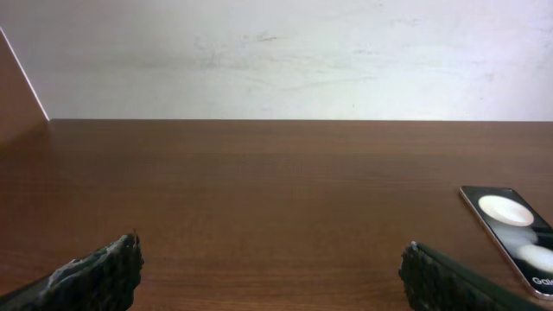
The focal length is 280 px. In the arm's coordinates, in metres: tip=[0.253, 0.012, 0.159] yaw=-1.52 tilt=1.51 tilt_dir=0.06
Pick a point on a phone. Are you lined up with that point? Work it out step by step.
Phone: pixel (521, 231)
Going straight down, the gripper lands: below the picture
Offset right in the picture: about 0.278 m
Offset up in the picture: about 0.172 m
Picture right, in the arm's axes = (cos(yaw), sin(yaw)) = (cos(-1.52), sin(-1.52)) = (0.051, -0.999)
Picture up, in the arm's axes = (-sin(yaw), cos(yaw)) = (0.999, 0.051)
Move = offset right * picture right + offset up * picture up = 0.278 * (0.051, -0.999) + 0.172 * (0.999, 0.051) = (0.186, -0.269) m
Goal = tip + move = (0.253, 0.012) + (0.186, -0.269) = (0.439, -0.257) m
Distance to move = sqrt(0.186^2 + (-0.269)^2) = 0.327 m
Lined up (within 0.02 m)? 0.327 >= 0.02, so no
